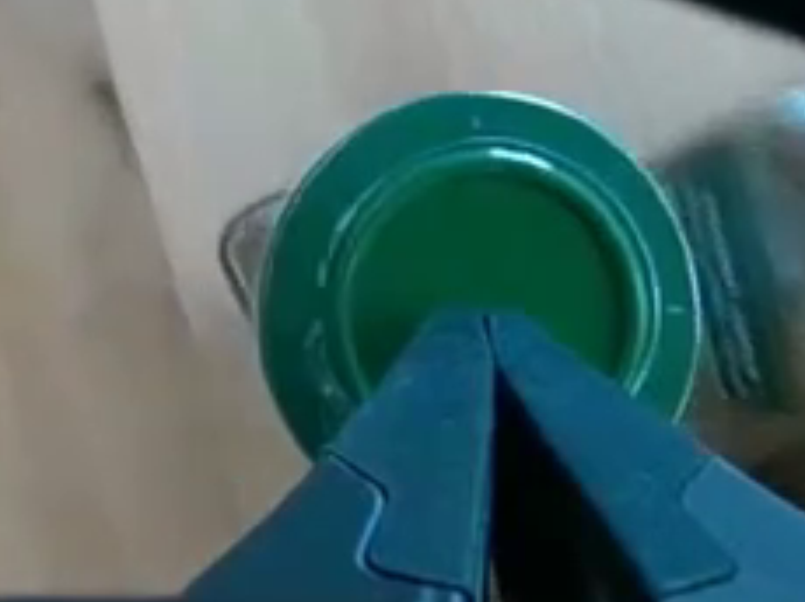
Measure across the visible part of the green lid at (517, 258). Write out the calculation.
Real size ≈ 4.6 cm
Edge pixels: (264, 283), (682, 243)
Size in pixels = √((682 - 264)² + (283 - 243)²) = 420 px
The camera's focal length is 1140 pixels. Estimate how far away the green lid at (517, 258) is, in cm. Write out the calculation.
Depth = focal length · real size / size in pixels = 1140 · 4.6 / 420 = 12.5 cm
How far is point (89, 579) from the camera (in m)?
0.245
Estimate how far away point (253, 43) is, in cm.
21.9
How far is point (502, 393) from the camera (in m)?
0.088
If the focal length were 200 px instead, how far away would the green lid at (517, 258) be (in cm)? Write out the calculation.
Depth = focal length · real size / size in pixels = 200 · 4.6 / 420 = 2.2 cm
